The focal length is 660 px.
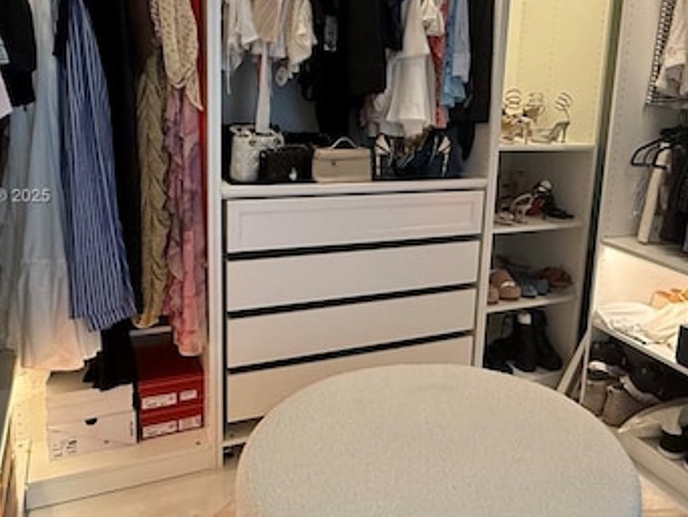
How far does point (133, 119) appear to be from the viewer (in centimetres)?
188

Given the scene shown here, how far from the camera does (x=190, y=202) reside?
2.01 metres

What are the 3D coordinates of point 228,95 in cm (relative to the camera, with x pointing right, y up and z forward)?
(-38, 56, 227)

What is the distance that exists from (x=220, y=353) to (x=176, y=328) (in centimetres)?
16

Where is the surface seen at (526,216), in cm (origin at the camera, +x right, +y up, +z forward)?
(72, 17, 253)

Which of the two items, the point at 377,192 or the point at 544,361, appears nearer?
the point at 377,192

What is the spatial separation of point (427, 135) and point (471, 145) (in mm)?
188

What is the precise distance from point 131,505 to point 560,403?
130 cm

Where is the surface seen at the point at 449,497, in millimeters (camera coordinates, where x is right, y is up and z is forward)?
(185, -405, 1159)

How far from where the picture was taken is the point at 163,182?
1976 mm

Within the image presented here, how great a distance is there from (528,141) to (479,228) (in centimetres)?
43

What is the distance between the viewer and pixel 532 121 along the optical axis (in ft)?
8.41

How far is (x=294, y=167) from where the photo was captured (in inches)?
81.1

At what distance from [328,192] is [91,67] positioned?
0.72m

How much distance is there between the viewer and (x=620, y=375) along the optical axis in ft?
7.77

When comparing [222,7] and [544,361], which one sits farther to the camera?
[544,361]

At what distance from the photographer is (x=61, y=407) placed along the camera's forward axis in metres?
2.11

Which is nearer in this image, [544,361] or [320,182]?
[320,182]

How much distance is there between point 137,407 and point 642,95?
194 cm

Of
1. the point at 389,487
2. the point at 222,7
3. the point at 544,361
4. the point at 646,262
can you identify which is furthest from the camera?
the point at 544,361

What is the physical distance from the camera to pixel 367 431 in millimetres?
1351

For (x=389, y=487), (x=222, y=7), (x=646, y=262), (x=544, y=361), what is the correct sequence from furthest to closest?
(x=544, y=361), (x=646, y=262), (x=222, y=7), (x=389, y=487)

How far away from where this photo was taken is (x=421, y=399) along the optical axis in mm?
1461
